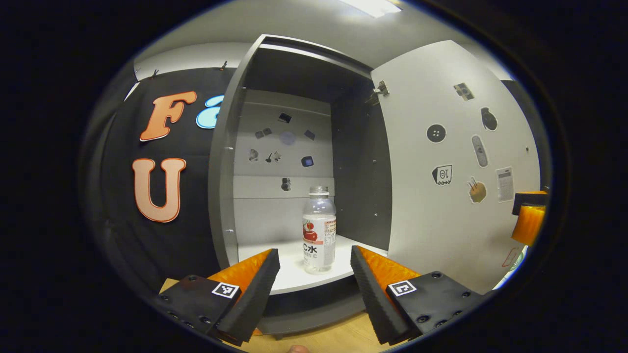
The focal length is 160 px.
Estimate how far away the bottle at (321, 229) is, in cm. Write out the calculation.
Physical size ≈ 6.0 cm
Edge pixels: (302, 229), (335, 229)
Size in pixels = 335 − 302 = 33 px
Distance = focal length × physical size ÷ size in pixels = 160 × 6.0 ÷ 33 = 29.1 cm
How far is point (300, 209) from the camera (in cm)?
51.6
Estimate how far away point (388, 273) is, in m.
0.084
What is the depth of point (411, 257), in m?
0.256
